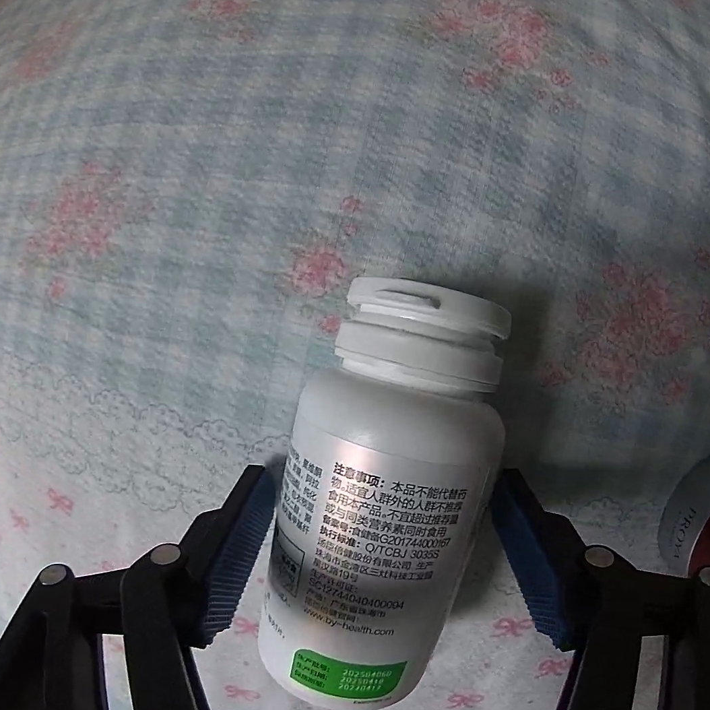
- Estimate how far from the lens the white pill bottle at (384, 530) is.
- 7.4 centimeters
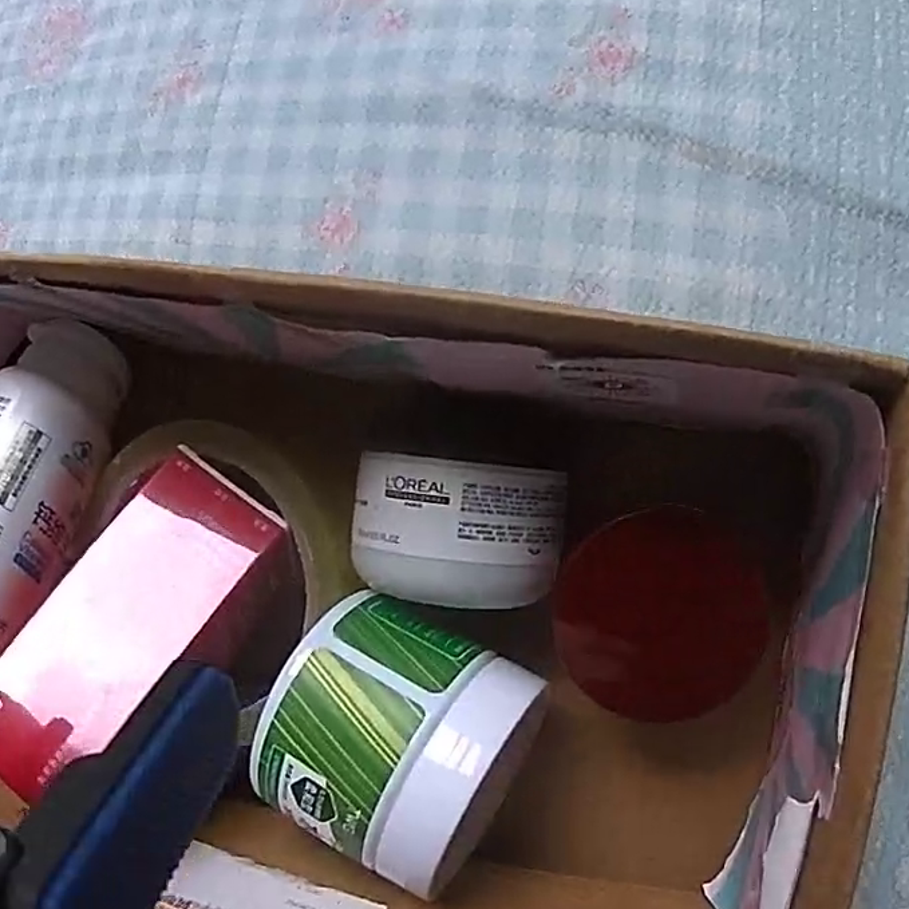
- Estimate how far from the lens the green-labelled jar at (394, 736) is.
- 17.3 centimeters
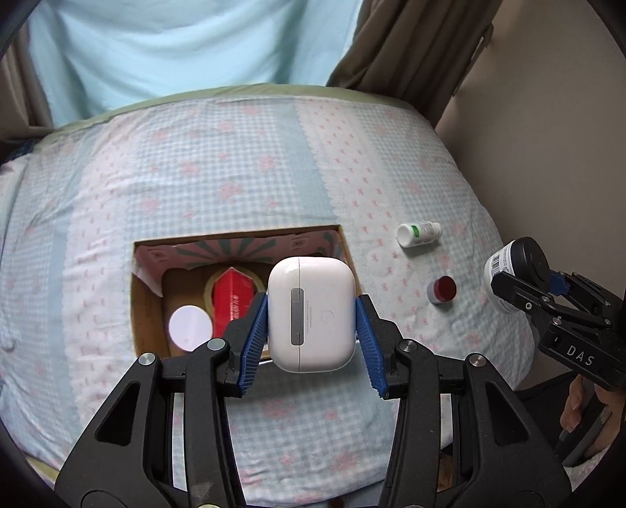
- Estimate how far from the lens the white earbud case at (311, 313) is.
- 10.5 centimeters
